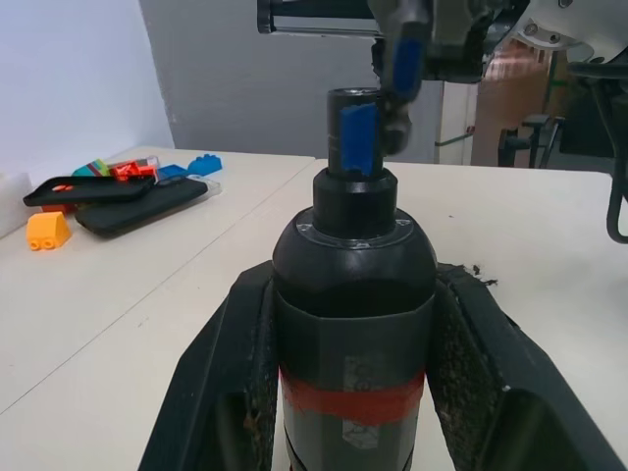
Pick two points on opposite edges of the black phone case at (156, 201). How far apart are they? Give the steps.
Real span ~ 15.3 cm
Opposite edges: (84, 227), (205, 184)
Apparent span = sqrt((205 - 84)**2 + (227 - 184)**2) = 128 px
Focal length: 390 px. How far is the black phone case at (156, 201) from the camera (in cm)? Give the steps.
Depth = focal length * real span / apparent span = 390 * 15.3 / 128 = 46.6 cm
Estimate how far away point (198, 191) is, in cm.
50.5
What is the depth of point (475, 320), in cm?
6.7
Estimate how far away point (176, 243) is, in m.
0.42
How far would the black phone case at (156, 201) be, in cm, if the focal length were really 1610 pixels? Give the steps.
Depth = focal length * real span / apparent span = 1610 * 15.3 / 128 = 192.4 cm
